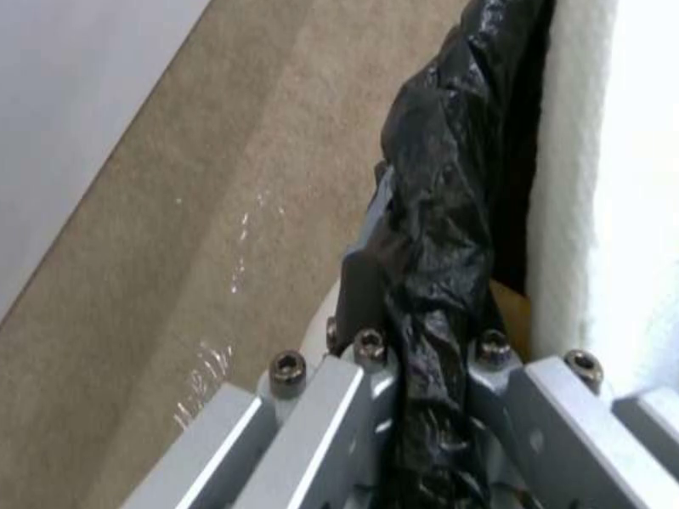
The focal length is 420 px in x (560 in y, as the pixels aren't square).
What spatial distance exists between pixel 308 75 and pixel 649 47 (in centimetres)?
62.4

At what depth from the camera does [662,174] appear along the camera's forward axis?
5.18 inches

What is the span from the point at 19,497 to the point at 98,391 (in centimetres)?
9.3

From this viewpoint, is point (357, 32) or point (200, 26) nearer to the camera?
point (200, 26)

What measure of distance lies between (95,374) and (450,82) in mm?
483

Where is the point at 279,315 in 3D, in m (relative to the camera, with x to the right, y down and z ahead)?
(-0.077, 0.060, 0.559)

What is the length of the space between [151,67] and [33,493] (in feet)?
1.305

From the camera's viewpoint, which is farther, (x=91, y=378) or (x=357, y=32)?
(x=357, y=32)

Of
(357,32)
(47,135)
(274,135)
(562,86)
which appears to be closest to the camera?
(562,86)

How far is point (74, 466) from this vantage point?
448 millimetres

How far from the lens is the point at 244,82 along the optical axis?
659 millimetres

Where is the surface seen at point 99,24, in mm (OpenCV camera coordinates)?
(-249, -181, 449)

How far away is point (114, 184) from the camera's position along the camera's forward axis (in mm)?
548

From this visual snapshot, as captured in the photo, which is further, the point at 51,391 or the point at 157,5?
the point at 157,5

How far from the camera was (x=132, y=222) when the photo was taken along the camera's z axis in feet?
1.773

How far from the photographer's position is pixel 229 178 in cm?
59.9

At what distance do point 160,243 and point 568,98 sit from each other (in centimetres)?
51.2

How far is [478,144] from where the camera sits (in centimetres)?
12.5

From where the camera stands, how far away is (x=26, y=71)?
0.380m

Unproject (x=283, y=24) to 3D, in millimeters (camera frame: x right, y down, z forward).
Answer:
(-95, -300, 727)

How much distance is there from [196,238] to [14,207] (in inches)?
7.36

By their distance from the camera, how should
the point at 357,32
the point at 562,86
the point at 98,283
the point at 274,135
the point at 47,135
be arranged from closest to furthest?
1. the point at 562,86
2. the point at 47,135
3. the point at 98,283
4. the point at 274,135
5. the point at 357,32

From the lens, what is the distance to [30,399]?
45.5 cm
